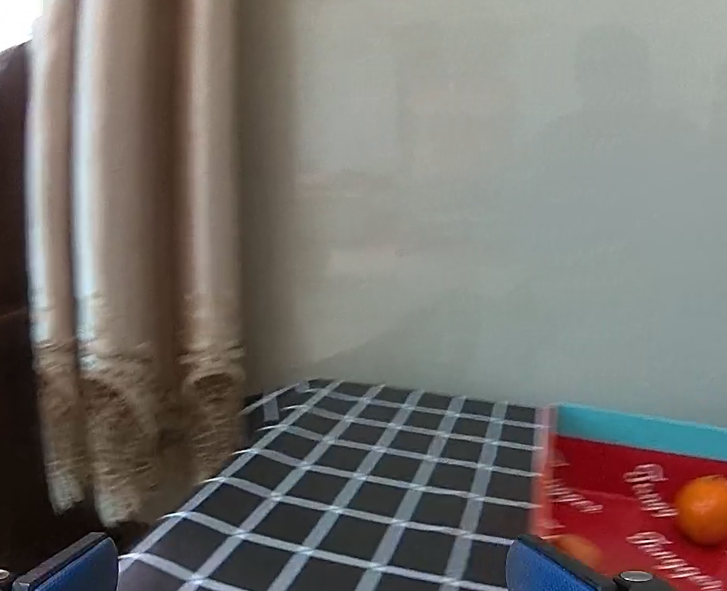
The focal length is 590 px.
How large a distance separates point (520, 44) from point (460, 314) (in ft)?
0.908

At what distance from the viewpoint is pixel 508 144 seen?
550mm

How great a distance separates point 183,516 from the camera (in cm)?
30.9

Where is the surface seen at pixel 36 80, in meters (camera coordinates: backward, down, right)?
(-0.483, -0.220, -0.303)

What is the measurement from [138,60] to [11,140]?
195mm

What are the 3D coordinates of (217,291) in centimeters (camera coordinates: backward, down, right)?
(-57.2, -0.5, -14.2)

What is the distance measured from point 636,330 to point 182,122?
480mm

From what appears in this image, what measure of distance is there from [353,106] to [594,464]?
410 mm

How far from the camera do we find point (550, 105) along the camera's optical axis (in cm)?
53.3

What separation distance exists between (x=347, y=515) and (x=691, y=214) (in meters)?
0.427

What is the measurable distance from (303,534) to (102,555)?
0.213 meters

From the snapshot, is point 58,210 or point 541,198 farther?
point 541,198

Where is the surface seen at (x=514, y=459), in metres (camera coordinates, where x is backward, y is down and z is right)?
(-0.412, 0.116, 0.112)

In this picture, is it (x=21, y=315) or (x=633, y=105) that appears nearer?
(x=633, y=105)

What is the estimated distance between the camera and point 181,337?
22.82 inches

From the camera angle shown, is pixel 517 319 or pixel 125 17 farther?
pixel 517 319

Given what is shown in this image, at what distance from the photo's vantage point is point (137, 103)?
50.5 centimetres

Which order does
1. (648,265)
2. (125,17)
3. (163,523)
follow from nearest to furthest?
1. (163,523)
2. (125,17)
3. (648,265)

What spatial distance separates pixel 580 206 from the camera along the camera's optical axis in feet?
1.763

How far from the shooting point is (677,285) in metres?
0.518

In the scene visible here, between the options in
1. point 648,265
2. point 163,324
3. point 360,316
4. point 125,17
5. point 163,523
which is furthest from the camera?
point 360,316

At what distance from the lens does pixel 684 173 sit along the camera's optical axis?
504 mm

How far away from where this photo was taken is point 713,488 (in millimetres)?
293
